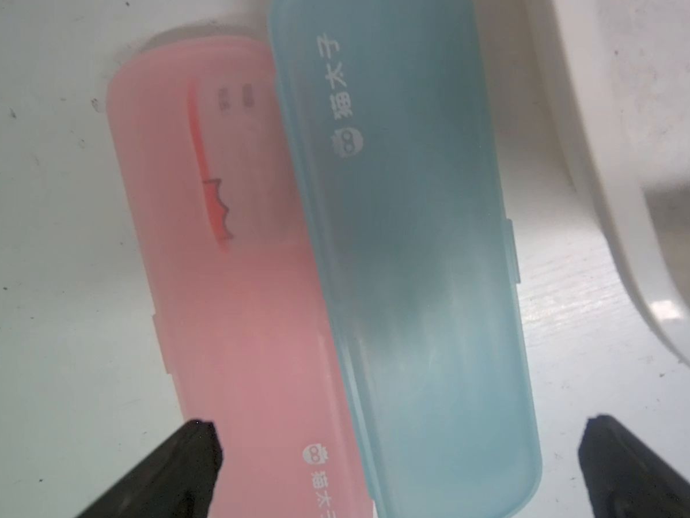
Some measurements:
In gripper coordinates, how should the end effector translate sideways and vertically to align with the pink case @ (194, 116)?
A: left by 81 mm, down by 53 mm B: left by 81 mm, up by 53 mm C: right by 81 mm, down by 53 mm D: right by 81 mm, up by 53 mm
B

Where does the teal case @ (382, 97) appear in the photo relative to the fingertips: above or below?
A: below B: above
B

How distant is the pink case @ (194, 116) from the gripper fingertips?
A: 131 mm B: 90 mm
A

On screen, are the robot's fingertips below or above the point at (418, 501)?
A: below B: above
B

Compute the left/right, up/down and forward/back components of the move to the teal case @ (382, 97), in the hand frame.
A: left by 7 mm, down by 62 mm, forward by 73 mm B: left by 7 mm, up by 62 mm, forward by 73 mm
B

